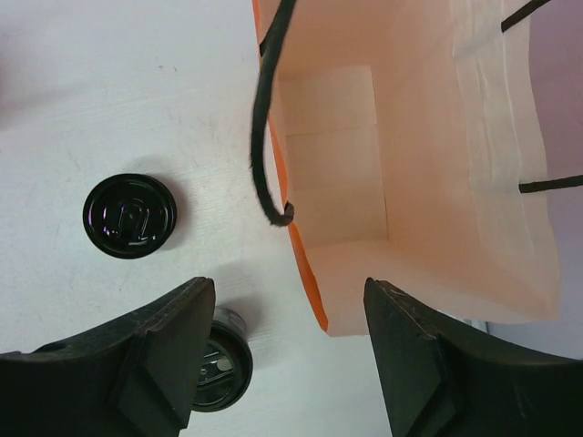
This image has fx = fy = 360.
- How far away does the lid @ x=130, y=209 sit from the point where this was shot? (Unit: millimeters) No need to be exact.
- 386 mm
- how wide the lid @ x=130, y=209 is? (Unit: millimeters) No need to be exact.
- 92 mm
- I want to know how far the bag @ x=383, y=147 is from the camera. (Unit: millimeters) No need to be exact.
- 412 mm
